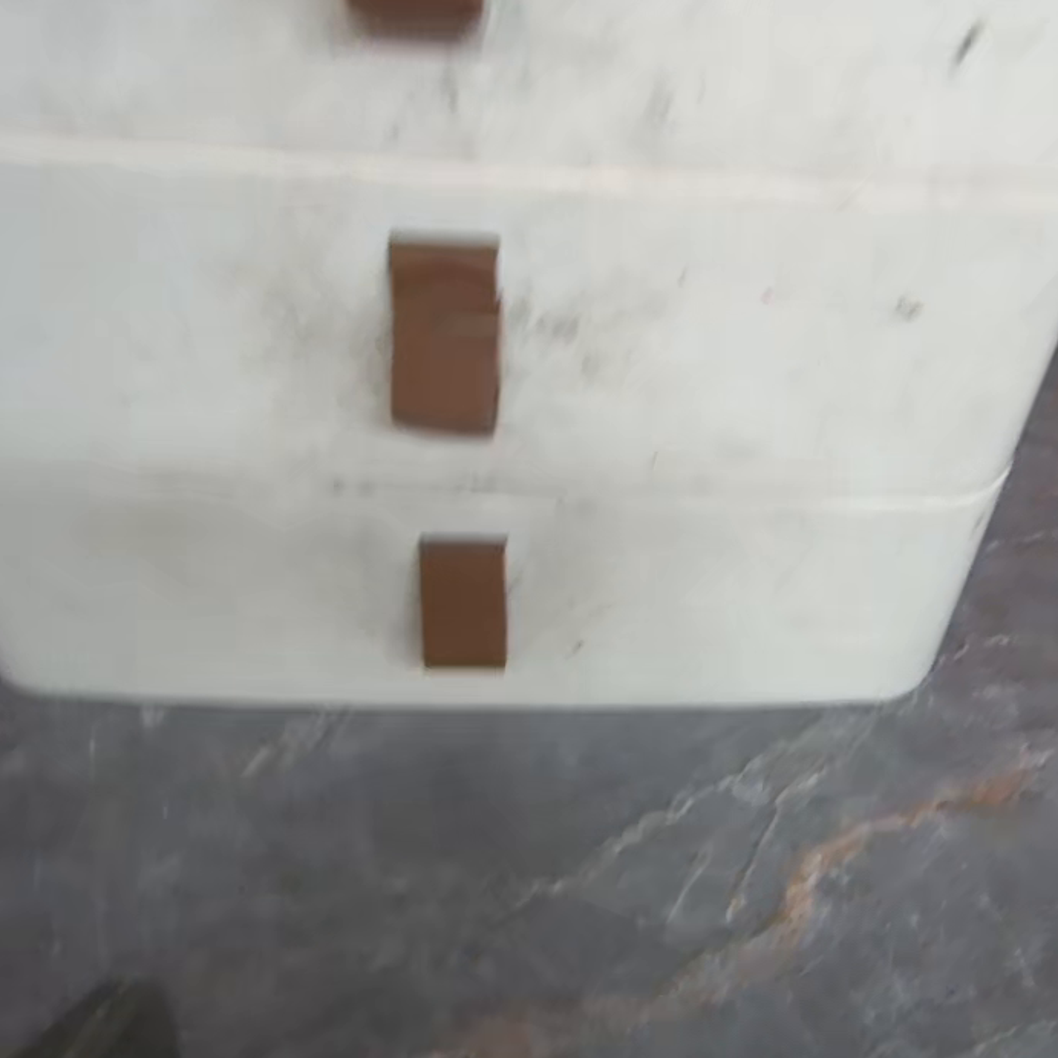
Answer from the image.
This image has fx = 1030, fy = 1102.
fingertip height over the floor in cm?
15
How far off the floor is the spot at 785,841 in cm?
0
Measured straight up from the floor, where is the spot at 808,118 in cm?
17
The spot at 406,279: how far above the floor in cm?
13
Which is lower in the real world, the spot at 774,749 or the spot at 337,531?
spot at 774,749
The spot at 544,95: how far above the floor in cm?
17
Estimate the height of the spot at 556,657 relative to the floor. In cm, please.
2
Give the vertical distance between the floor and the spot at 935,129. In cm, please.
16
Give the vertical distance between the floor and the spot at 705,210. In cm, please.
15
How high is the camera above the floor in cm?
25
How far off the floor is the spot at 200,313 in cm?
12
